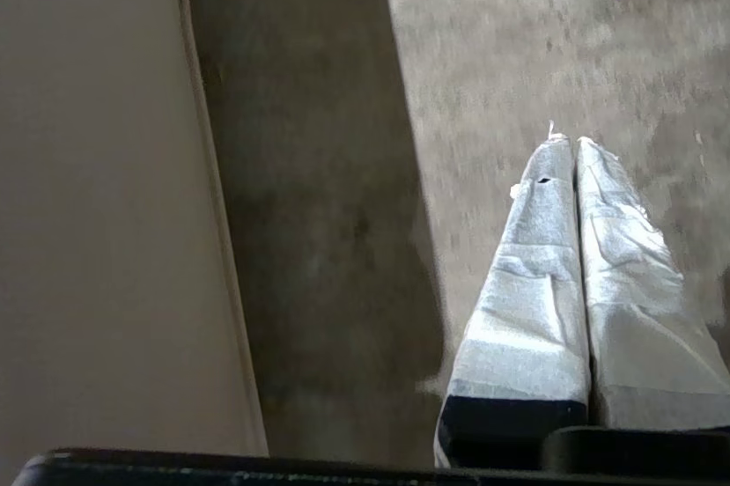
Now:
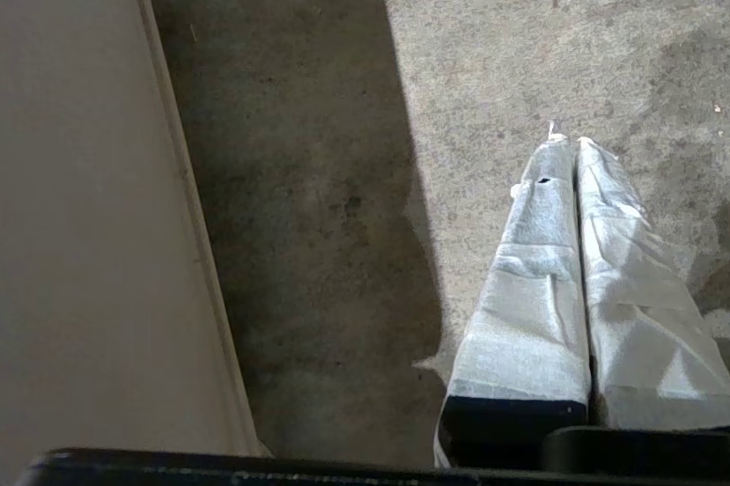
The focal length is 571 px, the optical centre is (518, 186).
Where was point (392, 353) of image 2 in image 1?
[396, 376]
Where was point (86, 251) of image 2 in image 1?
[135, 237]
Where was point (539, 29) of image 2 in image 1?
[535, 69]
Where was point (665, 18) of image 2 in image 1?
[647, 57]
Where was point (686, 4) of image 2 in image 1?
[666, 46]
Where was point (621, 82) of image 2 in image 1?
[609, 115]
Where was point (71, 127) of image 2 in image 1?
[129, 129]
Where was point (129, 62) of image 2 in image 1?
[176, 83]
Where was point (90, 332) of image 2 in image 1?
[135, 308]
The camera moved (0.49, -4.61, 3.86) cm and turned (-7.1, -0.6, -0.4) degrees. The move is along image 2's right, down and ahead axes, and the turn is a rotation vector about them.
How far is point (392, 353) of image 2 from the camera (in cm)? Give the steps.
In image 1: (396, 376)
Lens distortion: small
Without the rotation = (396, 376) rotated by (7.1, 0.6, 0.4) degrees = (405, 299)
Disparity in y = 299 − 353 = -54 px
Pixels from centre = 299 − 186 = 113 px
Depth = (focal length × move down − pixels from centre × move ahead) / disparity = (571 × (-4.61) − 113 × 3.86) / (-54) = (-2632.31 − 436.18) / (-54) = -3068.49 / (-54) = 56.8 cm
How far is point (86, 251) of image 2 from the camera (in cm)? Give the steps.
In image 1: (135, 237)
Lens distortion: small
Without the rotation = (135, 237) rotated by (7.1, 0.6, 0.4) degrees = (145, 163)
Disparity in y = 163 − 251 = -88 px
Pixels from centre = 163 − 186 = -23 px
Depth = (focal length × move down − pixels from centre × move ahead) / disparity = (571 × (-4.61) − (-23) × 3.86) / (-88) = (-2632.31 − (-88.78)) / (-88) = -2543.53 / (-88) = 28.9 cm
